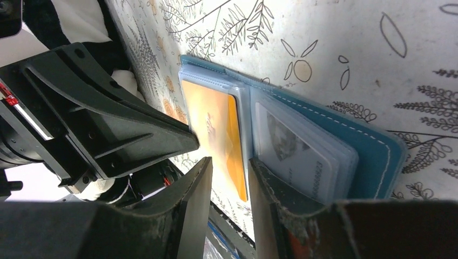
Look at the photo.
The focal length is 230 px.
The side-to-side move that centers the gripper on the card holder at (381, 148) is 50 millimeters right.
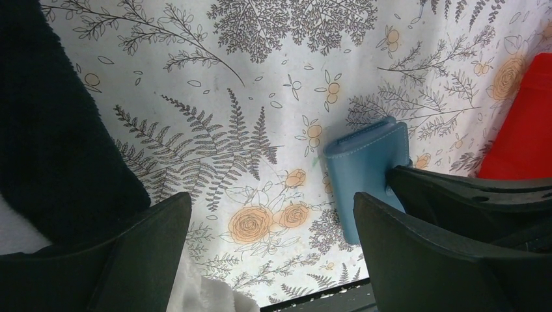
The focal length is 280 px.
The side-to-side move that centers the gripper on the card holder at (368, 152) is 75 millimeters right.
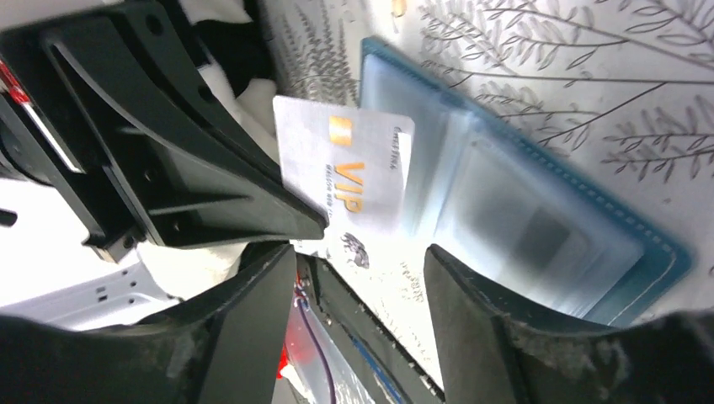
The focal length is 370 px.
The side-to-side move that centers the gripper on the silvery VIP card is 6 millimeters left.
